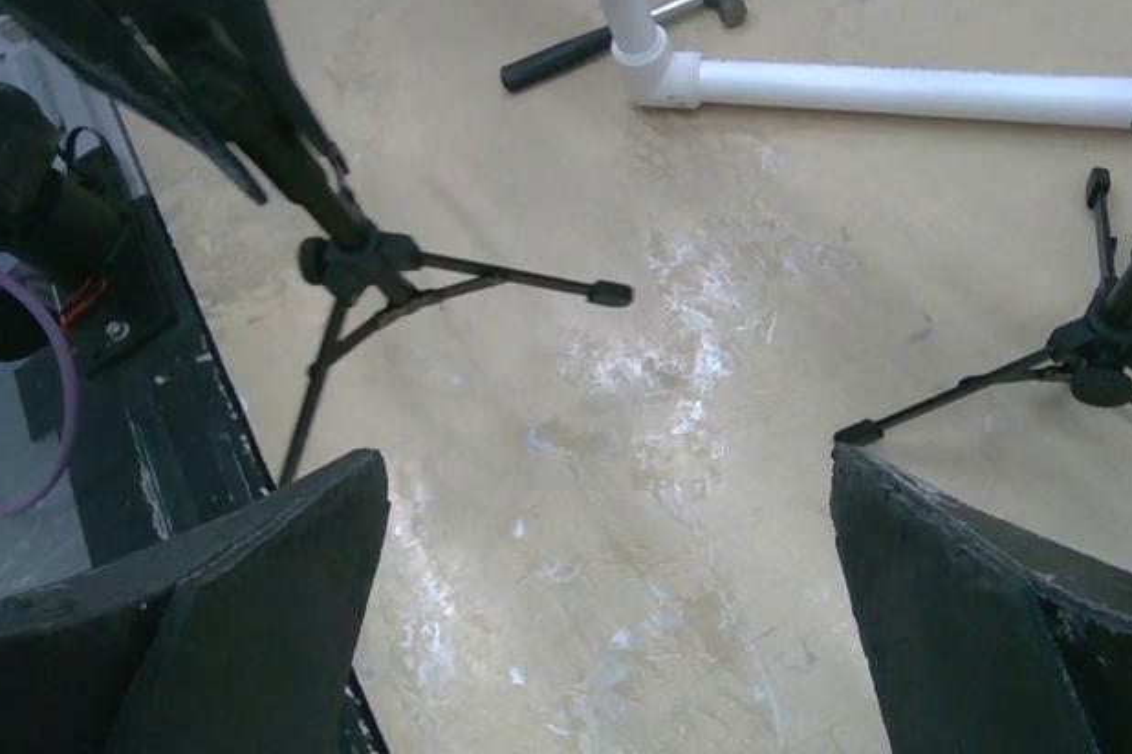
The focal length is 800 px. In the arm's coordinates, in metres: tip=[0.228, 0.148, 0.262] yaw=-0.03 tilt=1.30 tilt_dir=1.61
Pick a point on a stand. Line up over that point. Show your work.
Stand: at (339, 269)
Where the gripper would land: (743, 628)
Gap right in the image: about -0.146 m
Gap up in the image: about 0.132 m
Image right, in the arm's axes = (cos(yaw), sin(yaw)) = (cos(-0.03), sin(-0.03)) = (1.000, -0.030)
Image up, in the arm's axes = (-sin(yaw), cos(yaw)) = (0.030, 1.000)
Move = gap right * image right + gap up * image up = -0.146 * (1.000, -0.030) + 0.132 * (0.030, 1.000) = (-0.142, 0.136) m
Goal = tip + move = (0.228, 0.148) + (-0.142, 0.136) = (0.086, 0.284) m
Distance to move = sqrt((-0.142)^2 + 0.136^2) = 0.197 m
Lined up before moving (within 0.02 m)? 0.197 >= 0.02, so no
